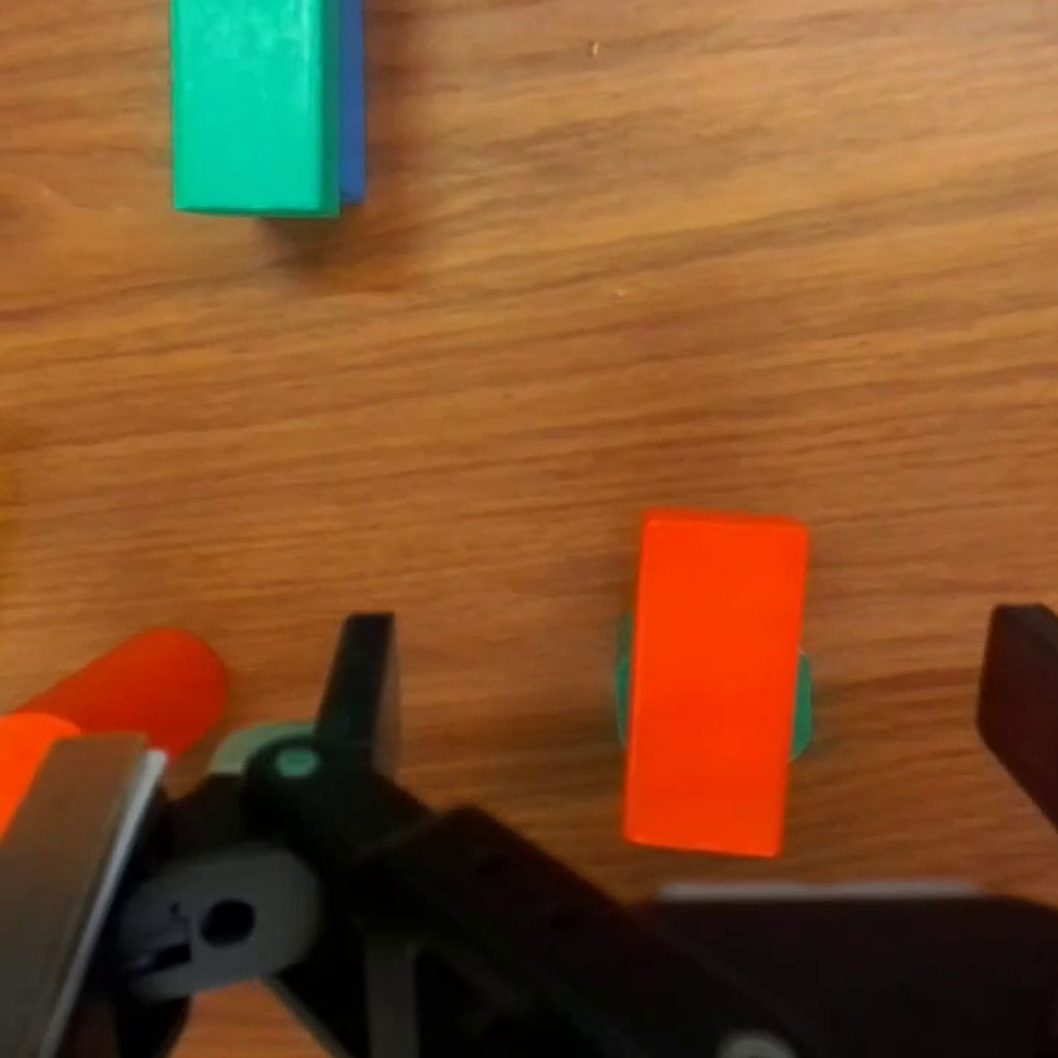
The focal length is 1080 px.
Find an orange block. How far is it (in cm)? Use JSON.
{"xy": [714, 682], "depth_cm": 19.1}
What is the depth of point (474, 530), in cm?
25.3
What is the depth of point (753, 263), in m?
0.235
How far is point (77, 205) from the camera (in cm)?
25.2
